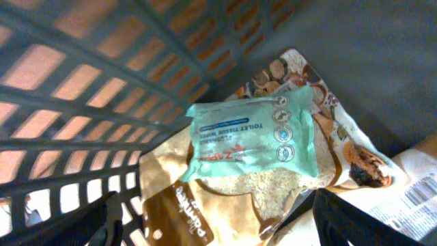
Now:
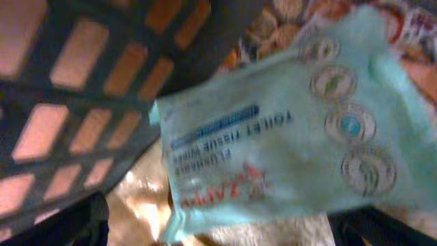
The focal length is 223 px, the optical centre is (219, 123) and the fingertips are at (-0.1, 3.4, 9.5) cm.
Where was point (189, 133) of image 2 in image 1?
[212, 124]
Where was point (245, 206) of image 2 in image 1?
[232, 163]
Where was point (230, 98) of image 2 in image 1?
[236, 112]
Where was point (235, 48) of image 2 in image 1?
[244, 87]
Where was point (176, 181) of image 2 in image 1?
[199, 147]
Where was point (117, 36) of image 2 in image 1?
[192, 70]
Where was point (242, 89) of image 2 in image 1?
[242, 109]
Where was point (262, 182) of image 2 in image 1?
[243, 153]
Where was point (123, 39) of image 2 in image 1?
[193, 72]
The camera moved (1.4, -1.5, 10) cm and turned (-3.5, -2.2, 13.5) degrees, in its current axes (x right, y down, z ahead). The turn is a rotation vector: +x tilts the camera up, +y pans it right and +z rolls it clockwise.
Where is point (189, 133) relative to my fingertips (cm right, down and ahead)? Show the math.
Match in image 1: (212, 124)
Lens distortion: small
Corrected for the turn = (212, 124) rotated by (3.5, 2.2, -13.5) degrees = (219, 111)
Disparity in x = 219 - 189 = 30 px
Pixels from centre = 219 - 219 = 0 px
Depth = (focal length × move right - pixels from centre × move ahead) / disparity = (223 × 1.4 - 0 × 10) / 30 = (312.2 - 0) / 30 = 312.2 / 30 = 10.4 cm
Right of the camera = (x - centre x) × depth / focal length = (189 - 219) × 10.4 / 223 = -1.4 cm
Down from the camera = (y - centre y) × depth / focal length = (133 - 123) × 10.4 / 223 = 0.5 cm
Offset = (right, down, depth) - fingertips = (-1.4, 0.5, 10.4) - (-0.1, 3.4, 9.5) = (-1.3, -2.9, 0.9) cm
Between the fingers? no
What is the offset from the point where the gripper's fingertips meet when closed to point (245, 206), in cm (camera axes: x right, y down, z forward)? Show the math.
Match in image 1: (232, 163)
Lens distortion: small
Corrected for the turn = (232, 163) rotated by (3.5, 2.2, -13.5) degrees = (248, 144)
Disparity in y = 144 - 206 = -62 px
Pixels from centre = 144 - 123 = 21 px
Depth = (focal length × move down - pixels from centre × move ahead) / disparity = (223 × (-1.5) - 21 × 10) / (-62) = (-334.5 - 210) / (-62) = -544.5 / (-62) = 8.8 cm
Right of the camera = (x - centre x) × depth / focal length = (245 - 219) × 8.8 / 223 = 1.0 cm
Down from the camera = (y - centre y) × depth / focal length = (206 - 123) × 8.8 / 223 = 3.3 cm
Offset = (right, down, depth) - fingertips = (1.0, 3.3, 8.8) - (-0.1, 3.4, 9.5) = (1.1, -0.1, -0.7) cm
Between the fingers? yes
